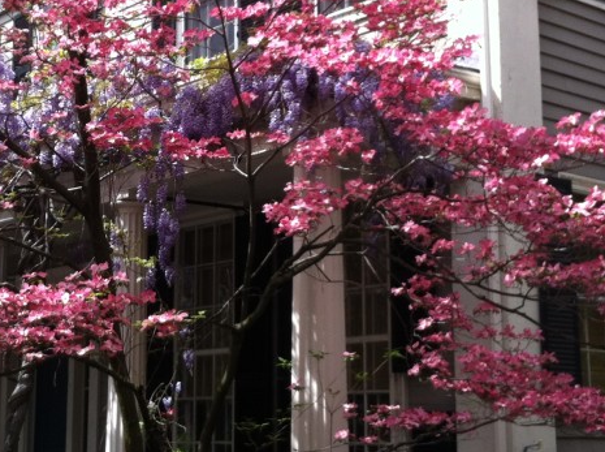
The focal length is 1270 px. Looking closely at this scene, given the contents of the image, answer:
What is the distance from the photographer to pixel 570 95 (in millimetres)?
11072

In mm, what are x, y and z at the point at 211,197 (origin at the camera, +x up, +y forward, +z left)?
(277, 12246, 882)

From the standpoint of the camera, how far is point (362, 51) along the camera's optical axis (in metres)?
8.33

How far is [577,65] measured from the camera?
11.2 metres

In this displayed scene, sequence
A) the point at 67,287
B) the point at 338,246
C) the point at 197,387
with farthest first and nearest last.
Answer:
the point at 197,387 → the point at 338,246 → the point at 67,287

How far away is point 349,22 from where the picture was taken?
8.34m

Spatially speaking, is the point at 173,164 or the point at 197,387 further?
the point at 197,387

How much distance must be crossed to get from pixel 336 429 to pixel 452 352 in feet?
3.57

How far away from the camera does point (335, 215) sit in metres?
9.63

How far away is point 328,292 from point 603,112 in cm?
230

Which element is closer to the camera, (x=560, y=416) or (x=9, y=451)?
(x=560, y=416)

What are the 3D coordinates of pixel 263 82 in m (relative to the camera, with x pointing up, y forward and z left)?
(1.01, 8.89, 0.27)

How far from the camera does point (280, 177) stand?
11.3 meters

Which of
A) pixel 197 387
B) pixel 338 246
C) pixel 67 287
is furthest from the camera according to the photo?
pixel 197 387

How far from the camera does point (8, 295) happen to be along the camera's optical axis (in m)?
7.81

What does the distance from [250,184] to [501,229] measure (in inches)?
69.9

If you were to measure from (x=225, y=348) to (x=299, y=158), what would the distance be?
17.8 feet

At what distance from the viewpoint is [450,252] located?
31.2 feet

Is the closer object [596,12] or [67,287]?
[67,287]

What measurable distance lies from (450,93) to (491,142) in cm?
77

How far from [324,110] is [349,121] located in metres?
0.20

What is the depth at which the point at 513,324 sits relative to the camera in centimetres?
982

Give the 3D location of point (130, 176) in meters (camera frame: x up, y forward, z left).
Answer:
(0.43, 10.83, 1.48)
